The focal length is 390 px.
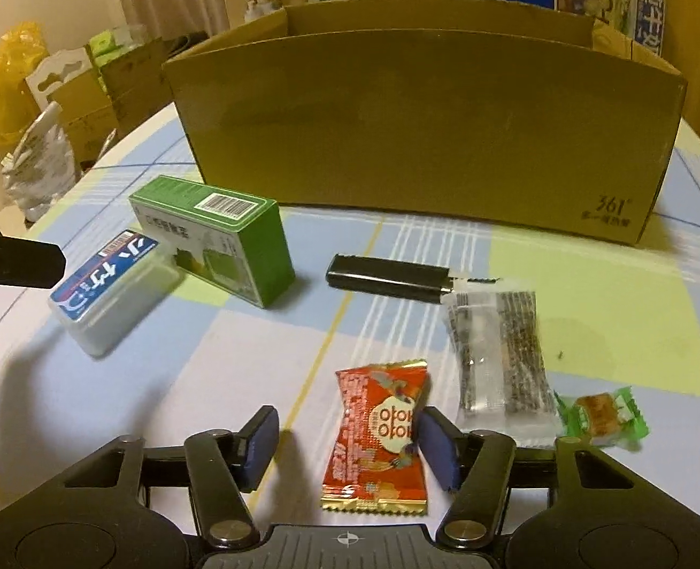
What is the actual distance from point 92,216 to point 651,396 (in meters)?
0.475

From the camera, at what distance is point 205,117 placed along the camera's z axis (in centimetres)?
25.5

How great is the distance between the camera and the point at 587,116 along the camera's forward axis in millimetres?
183

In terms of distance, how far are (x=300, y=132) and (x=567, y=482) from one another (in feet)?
0.797

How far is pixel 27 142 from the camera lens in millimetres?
810

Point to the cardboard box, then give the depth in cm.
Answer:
(423,130), 22.5 cm

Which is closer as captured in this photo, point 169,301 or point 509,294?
point 509,294

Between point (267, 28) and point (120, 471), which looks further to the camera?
point (267, 28)

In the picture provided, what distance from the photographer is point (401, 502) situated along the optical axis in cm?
12.0

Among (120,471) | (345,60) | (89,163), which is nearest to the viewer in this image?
(120,471)

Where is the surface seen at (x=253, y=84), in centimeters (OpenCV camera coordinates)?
(-6.0, -12.8, 22.8)

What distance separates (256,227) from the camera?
7.76 inches

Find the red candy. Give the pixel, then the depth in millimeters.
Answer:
[378, 440], 135 millimeters

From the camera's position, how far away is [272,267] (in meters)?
0.218

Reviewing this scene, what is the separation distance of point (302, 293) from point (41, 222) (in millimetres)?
370

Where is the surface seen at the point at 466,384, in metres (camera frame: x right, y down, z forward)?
(0.048, 0.040, 0.156)

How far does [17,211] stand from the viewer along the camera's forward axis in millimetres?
1123

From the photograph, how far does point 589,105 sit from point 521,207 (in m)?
0.084

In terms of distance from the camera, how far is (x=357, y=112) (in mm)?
227
